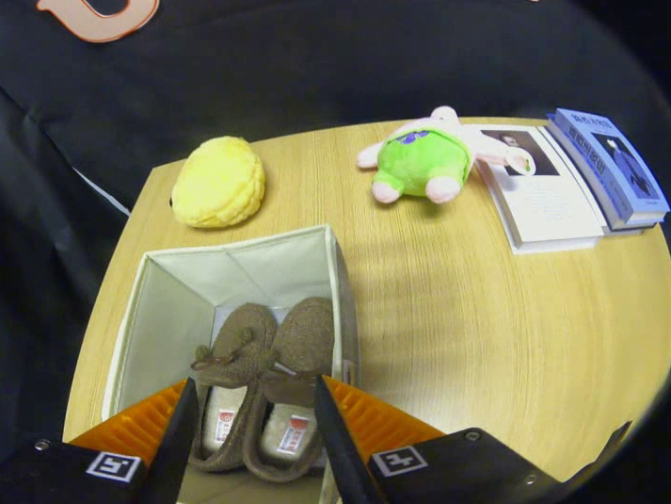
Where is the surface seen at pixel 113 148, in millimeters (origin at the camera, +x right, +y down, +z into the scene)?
(-593, -345, 648)

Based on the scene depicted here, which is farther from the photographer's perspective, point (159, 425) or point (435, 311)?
point (435, 311)

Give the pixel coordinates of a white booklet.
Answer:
(537,192)

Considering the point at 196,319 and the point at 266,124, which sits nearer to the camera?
the point at 196,319

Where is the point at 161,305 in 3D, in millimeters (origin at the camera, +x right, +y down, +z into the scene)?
(-164, 60, 258)

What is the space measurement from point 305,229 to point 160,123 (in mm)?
657

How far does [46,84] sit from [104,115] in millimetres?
227

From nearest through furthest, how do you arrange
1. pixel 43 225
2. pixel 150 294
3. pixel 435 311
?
pixel 150 294 < pixel 435 311 < pixel 43 225

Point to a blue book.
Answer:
(612, 167)

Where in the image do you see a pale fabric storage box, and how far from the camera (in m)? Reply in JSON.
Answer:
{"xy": [170, 291], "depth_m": 0.275}

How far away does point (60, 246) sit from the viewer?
2.023 feet

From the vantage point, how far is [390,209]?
0.452m

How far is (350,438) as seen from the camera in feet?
0.291

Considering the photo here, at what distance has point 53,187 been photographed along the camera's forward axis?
564 mm

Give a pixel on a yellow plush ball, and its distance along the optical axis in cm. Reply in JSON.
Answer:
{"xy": [220, 183], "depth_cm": 40.1}

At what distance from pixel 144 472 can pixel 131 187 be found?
3.182 ft

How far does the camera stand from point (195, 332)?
12.23 inches

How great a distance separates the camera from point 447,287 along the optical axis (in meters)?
0.374

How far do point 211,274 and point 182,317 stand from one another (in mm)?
67

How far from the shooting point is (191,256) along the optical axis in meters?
0.252

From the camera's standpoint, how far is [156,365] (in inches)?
9.17
